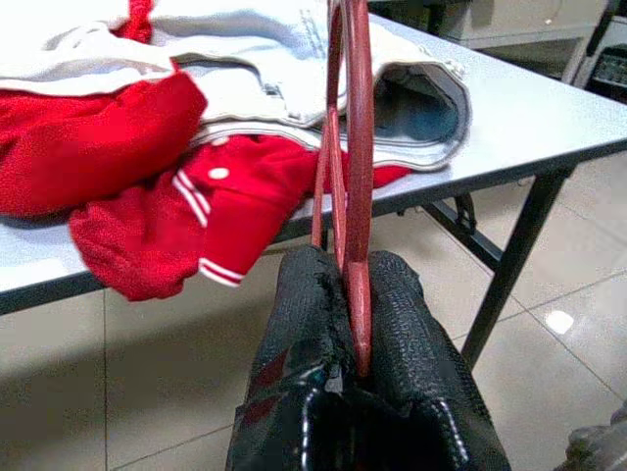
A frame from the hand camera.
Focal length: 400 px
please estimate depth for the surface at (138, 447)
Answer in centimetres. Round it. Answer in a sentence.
From the lens, the surface at (138, 447) is about 79 cm away.
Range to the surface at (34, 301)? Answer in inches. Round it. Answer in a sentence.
The surface at (34, 301) sits 8 in from the camera.
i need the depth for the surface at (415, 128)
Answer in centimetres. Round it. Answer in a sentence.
The estimated depth of the surface at (415, 128) from the camera is 33 cm.
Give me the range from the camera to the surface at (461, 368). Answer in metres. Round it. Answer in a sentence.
From where the picture was taken, the surface at (461, 368) is about 0.06 m away.
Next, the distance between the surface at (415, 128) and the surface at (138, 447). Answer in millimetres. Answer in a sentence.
The actual distance between the surface at (415, 128) and the surface at (138, 447) is close to 817 mm.
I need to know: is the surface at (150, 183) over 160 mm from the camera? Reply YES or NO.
YES
